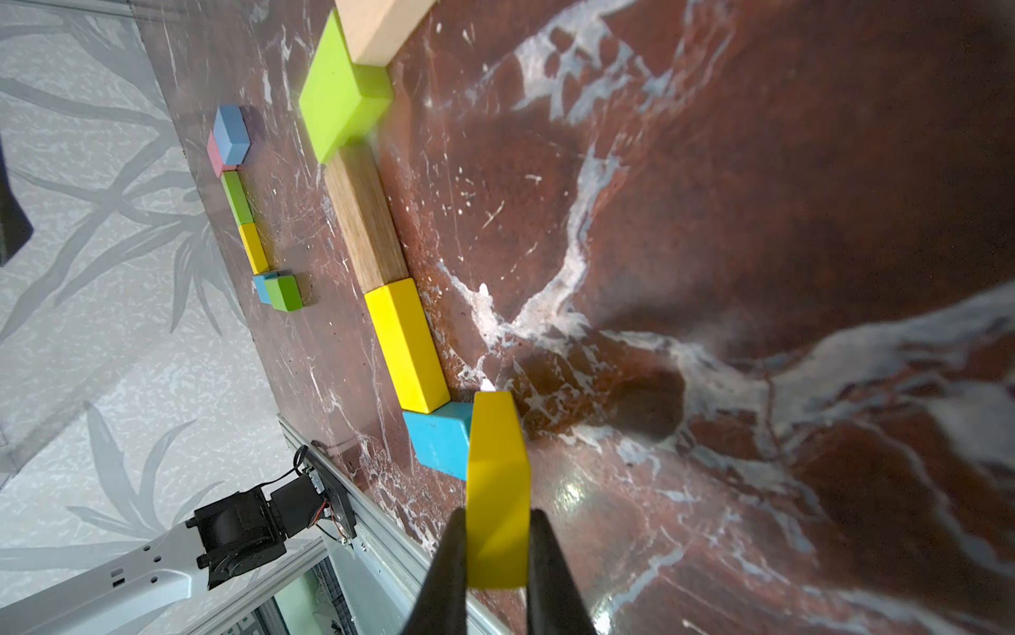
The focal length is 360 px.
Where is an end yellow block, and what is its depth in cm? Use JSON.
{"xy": [498, 481], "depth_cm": 8.4}
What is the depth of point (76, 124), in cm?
58.0
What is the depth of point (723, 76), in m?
0.067
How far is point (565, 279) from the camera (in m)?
0.108
